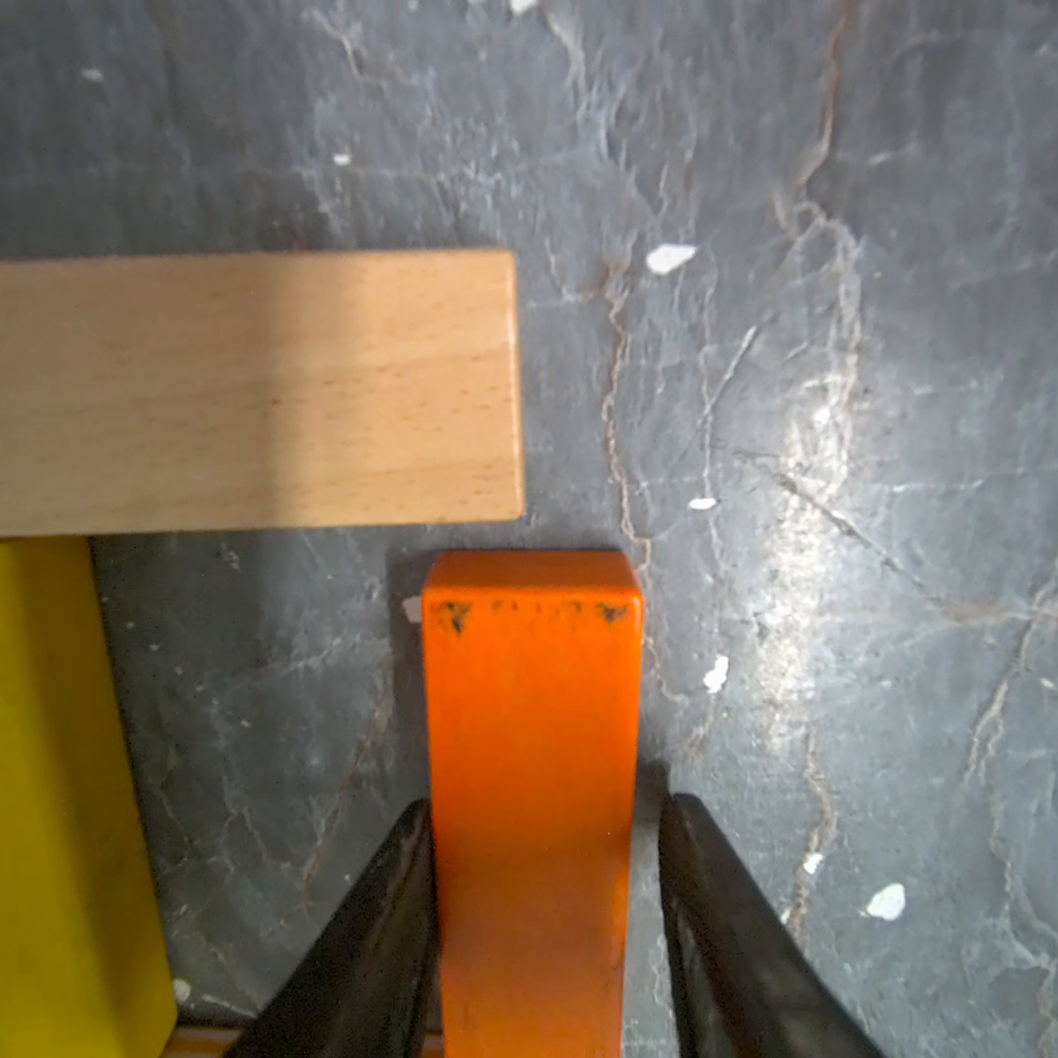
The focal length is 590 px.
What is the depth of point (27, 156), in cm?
7.4
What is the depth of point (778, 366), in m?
0.082
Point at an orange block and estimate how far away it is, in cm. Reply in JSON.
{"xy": [532, 619], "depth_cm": 7.4}
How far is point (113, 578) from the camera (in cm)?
8.7
